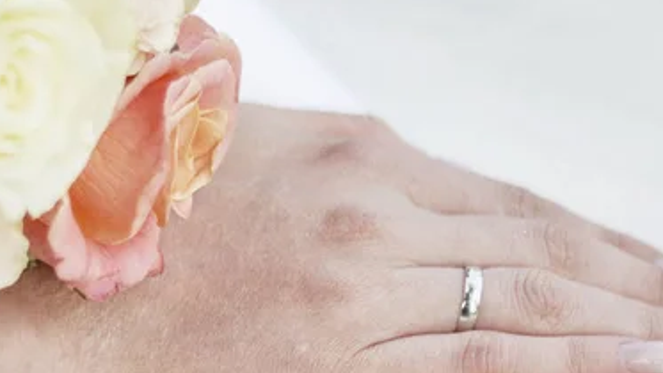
I need the length of the rose near column 146, row 166. (Unit: millimetres) Digits only.
61
How far does the camera sit from the rose near column 146, row 166, in millimetres? Digits only.
495
depth of the white rose near column 41, row 79
(Unit: millimetres) Digits only.
461
